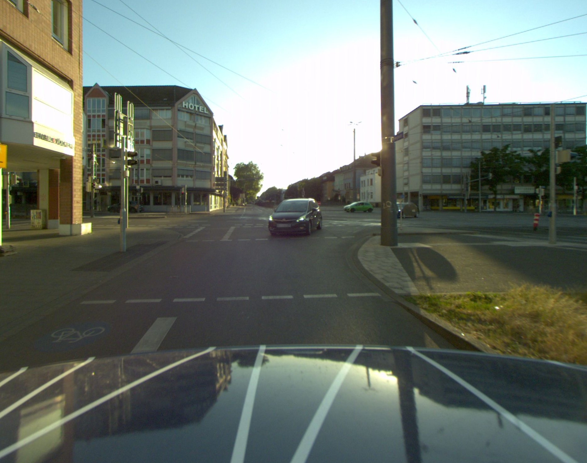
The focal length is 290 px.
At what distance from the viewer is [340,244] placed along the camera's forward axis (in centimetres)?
1080

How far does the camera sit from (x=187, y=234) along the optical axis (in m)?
14.3

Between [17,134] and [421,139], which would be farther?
[421,139]

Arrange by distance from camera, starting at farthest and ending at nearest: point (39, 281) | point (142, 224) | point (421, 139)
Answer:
point (421, 139)
point (142, 224)
point (39, 281)

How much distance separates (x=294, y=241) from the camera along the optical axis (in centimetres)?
1180

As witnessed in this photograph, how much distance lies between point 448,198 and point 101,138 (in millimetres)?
59994

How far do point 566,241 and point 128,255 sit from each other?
52.7ft

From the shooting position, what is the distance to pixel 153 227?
678 inches

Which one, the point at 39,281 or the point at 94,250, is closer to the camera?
the point at 39,281

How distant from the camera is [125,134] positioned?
14506 millimetres

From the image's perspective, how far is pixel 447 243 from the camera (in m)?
11.1

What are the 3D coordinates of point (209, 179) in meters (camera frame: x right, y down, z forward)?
(-14.32, -8.63, 45.65)

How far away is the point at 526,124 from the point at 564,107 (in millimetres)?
7365

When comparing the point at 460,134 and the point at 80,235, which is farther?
the point at 460,134

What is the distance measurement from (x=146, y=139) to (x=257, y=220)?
2884 cm

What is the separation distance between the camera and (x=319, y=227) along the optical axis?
601 inches

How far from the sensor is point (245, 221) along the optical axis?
21837 mm

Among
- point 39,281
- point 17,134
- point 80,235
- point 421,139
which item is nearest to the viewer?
point 39,281

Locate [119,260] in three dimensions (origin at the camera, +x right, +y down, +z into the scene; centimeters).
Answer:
(-506, 83, 783)

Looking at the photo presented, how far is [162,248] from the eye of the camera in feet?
32.5

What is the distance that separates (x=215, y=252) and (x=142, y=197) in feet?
127

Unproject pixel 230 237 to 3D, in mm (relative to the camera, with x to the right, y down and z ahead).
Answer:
(-2983, 262, 12941)

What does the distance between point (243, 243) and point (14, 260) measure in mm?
6868
